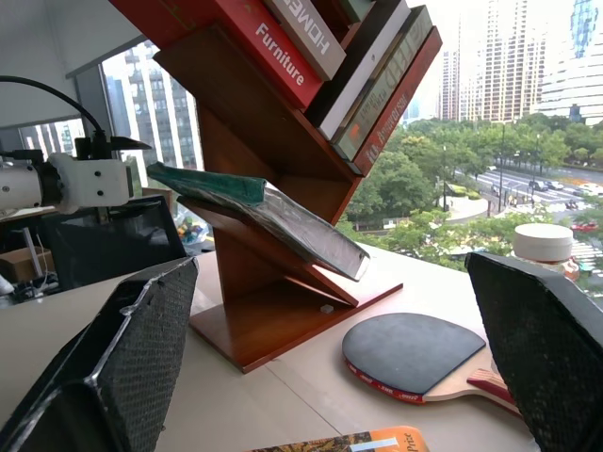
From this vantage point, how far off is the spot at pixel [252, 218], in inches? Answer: 14.1 in.
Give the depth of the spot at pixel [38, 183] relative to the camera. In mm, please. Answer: 343 mm.
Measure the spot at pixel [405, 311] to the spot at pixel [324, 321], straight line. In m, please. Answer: 0.115 m.
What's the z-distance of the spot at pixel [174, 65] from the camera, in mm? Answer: 382 mm.
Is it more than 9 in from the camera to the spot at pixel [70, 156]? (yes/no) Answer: Yes.
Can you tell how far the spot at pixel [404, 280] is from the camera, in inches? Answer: 23.8 in.
